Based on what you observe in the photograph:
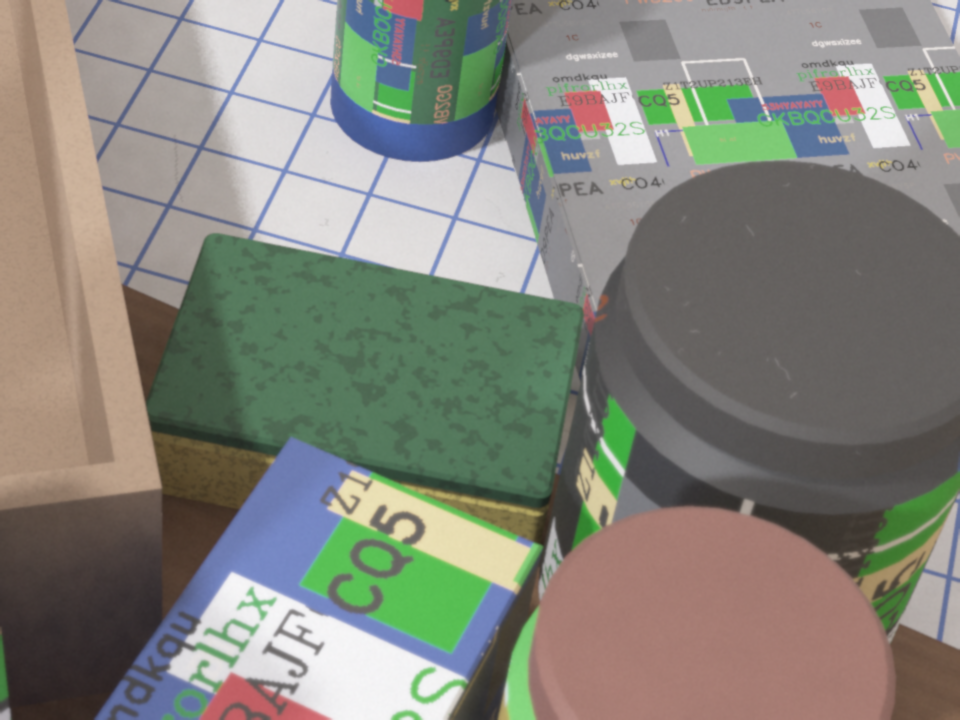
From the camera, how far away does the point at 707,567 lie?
1.275 feet

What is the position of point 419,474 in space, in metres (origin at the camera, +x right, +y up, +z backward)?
(-0.014, -0.027, -0.503)

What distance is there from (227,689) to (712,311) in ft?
0.402

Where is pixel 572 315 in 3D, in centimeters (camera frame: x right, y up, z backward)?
(2.4, 1.1, -54.1)

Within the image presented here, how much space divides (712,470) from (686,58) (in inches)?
8.83

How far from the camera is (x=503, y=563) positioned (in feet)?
1.437

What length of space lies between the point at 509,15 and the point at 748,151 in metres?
0.078

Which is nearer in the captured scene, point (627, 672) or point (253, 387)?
point (627, 672)

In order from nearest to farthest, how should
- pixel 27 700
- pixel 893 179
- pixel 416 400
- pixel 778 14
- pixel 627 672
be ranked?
pixel 627 672 → pixel 27 700 → pixel 416 400 → pixel 893 179 → pixel 778 14

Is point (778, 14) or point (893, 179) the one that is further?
point (778, 14)

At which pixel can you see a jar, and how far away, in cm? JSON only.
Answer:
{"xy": [777, 371], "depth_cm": 41.9}

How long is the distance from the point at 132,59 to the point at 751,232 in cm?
25.7

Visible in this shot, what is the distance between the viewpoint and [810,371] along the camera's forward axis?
420 millimetres

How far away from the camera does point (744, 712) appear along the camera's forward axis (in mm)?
369

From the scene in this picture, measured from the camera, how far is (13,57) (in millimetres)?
623

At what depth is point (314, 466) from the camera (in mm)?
449

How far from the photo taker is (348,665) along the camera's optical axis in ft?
1.370

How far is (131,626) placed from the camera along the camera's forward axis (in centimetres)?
47.1
